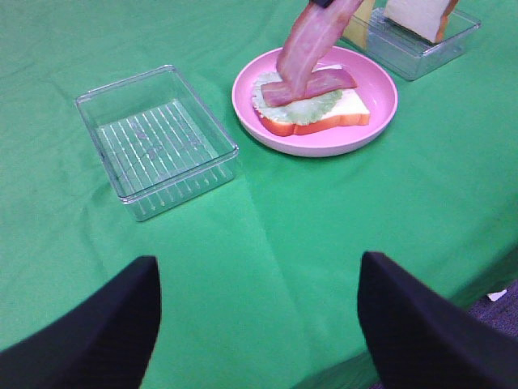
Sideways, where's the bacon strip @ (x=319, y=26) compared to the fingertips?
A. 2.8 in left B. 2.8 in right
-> B
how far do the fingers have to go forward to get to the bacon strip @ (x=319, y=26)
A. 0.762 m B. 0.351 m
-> B
